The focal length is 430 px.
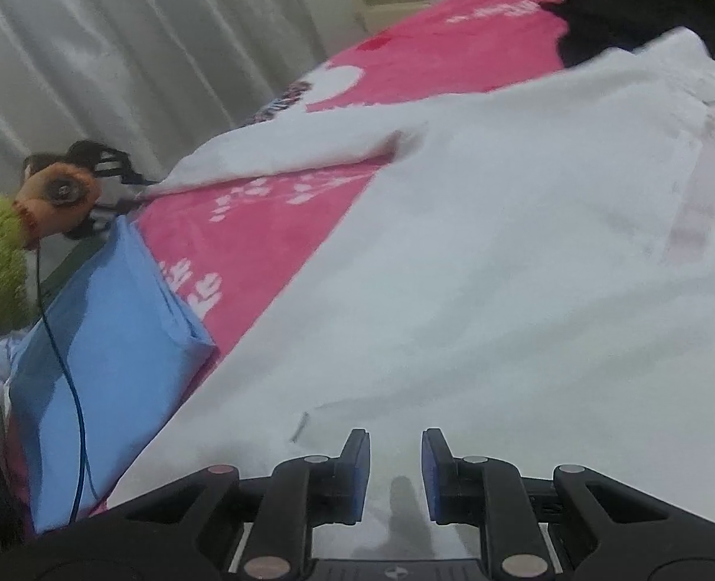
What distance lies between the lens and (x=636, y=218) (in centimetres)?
22.3

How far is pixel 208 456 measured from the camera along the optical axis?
237 mm

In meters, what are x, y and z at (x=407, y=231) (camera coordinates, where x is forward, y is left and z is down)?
(0.289, -0.032, -0.039)

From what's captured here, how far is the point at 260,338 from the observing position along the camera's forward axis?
0.277 m

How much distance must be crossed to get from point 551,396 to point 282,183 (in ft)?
1.000

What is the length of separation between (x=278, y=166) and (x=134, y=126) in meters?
0.994

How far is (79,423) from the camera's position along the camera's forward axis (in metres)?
0.307

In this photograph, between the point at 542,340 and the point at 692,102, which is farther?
the point at 692,102

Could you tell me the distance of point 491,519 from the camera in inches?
2.63

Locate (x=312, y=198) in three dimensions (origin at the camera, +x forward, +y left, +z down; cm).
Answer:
(36.3, 3.8, -7.7)

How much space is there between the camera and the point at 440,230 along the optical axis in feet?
0.910

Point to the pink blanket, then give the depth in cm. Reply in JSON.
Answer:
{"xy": [447, 47], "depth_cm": 49.0}

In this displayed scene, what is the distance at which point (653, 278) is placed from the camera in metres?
0.192

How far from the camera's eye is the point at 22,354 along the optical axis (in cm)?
40.0

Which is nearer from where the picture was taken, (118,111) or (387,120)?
(387,120)

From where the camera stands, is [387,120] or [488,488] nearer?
[488,488]

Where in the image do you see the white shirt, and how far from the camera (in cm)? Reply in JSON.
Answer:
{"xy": [518, 261], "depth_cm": 23.8}

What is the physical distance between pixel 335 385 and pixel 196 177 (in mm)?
346

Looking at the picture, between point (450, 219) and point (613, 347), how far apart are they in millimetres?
136
